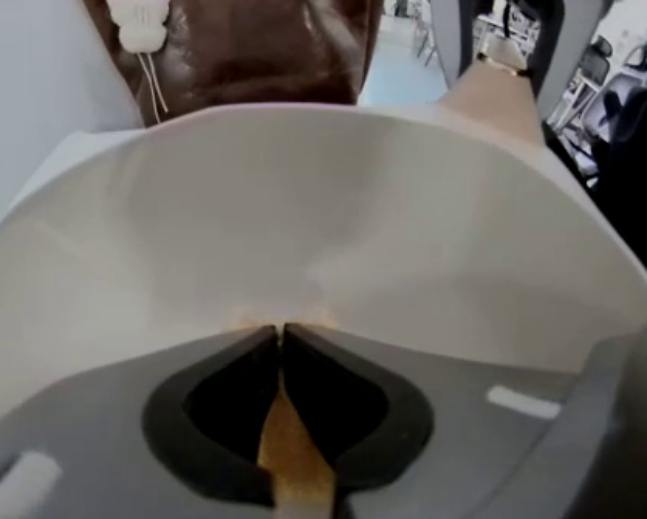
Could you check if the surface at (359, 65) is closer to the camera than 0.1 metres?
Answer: No.
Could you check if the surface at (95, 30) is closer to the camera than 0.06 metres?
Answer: No.
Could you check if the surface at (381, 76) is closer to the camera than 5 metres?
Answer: Yes.
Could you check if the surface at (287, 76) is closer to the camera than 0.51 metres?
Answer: Yes.
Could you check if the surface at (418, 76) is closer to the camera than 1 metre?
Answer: No.
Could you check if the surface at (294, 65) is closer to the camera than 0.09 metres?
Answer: No.
